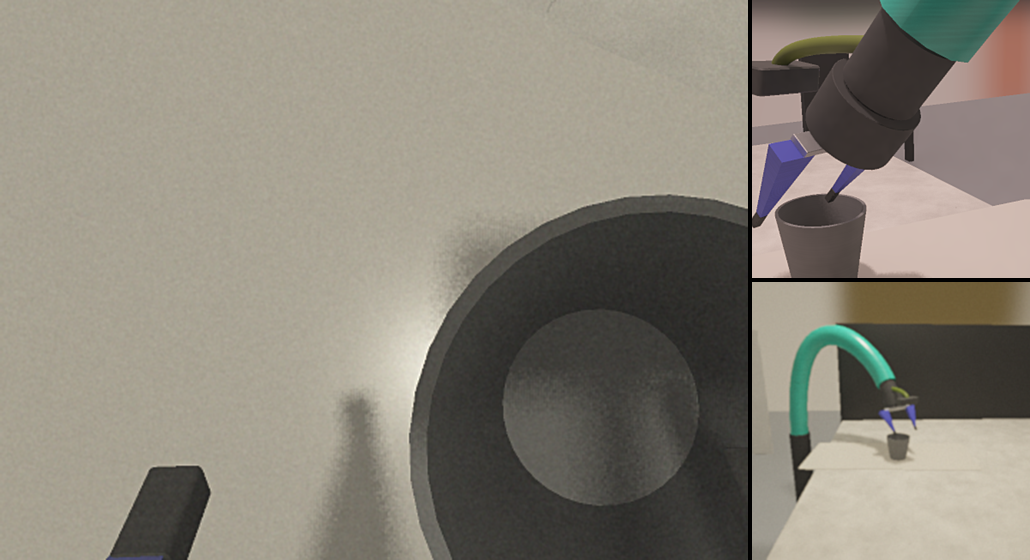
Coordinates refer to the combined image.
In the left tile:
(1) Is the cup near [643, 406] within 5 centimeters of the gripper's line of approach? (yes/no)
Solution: No.
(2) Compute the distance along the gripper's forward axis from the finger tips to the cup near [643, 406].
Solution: Approx. 6.3 centimeters.
